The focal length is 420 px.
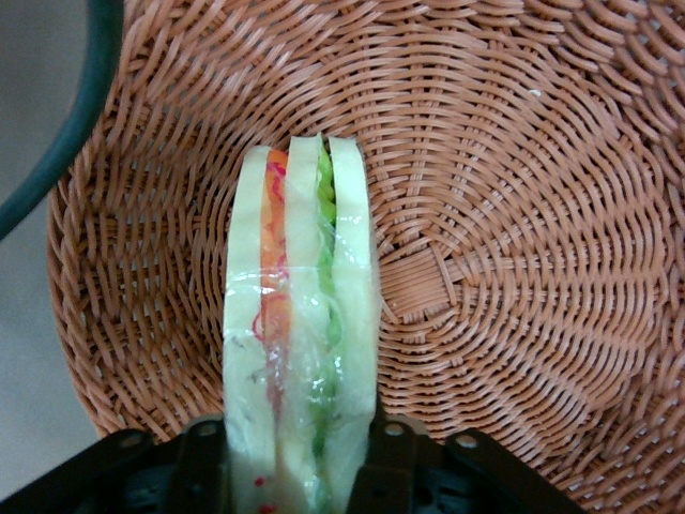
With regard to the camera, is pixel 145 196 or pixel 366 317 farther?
pixel 145 196

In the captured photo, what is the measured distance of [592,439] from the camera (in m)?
0.189

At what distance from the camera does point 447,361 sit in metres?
0.191

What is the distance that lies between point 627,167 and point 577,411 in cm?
10.9

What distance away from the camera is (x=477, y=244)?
7.05 inches

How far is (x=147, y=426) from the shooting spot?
0.186 m

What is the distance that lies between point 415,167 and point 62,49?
18.2cm

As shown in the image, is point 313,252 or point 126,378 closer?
point 313,252

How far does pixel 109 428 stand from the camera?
0.578 ft

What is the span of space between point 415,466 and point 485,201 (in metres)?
0.113

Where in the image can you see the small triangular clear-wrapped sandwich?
(301,321)

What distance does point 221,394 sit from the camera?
0.691ft

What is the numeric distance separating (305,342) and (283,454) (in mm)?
29

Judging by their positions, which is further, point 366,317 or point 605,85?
point 605,85

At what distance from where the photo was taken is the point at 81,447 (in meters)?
0.249

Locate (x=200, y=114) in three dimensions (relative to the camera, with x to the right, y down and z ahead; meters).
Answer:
(-0.061, -0.063, 0.174)

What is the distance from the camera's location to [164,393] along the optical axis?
7.63 inches

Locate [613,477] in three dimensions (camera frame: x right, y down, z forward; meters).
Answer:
(0.115, 0.092, 0.178)
